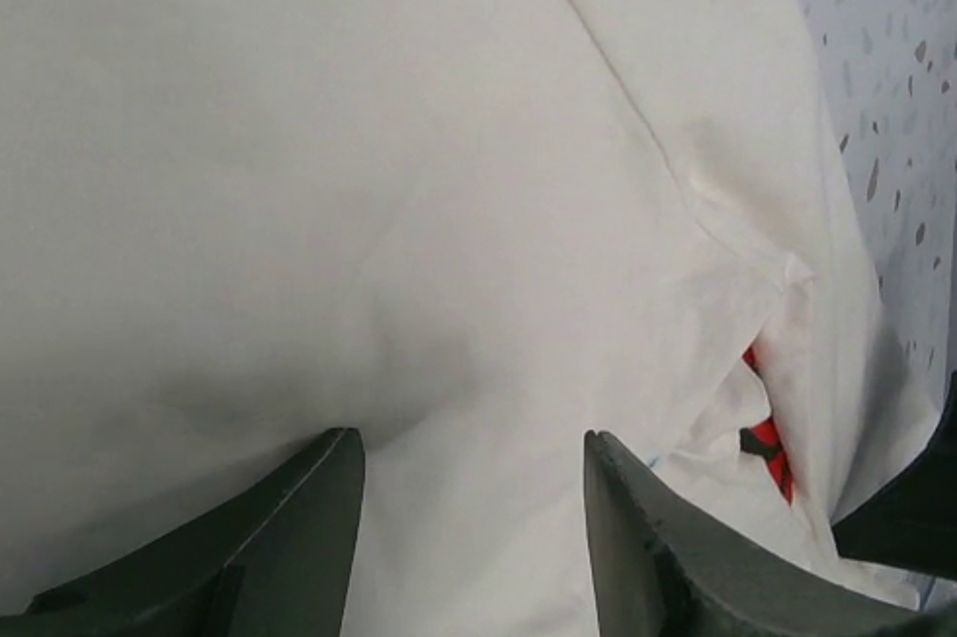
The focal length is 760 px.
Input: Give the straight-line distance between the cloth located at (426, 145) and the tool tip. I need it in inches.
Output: Roughly 2.4 inches.
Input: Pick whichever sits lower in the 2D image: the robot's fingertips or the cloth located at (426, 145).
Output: The robot's fingertips.
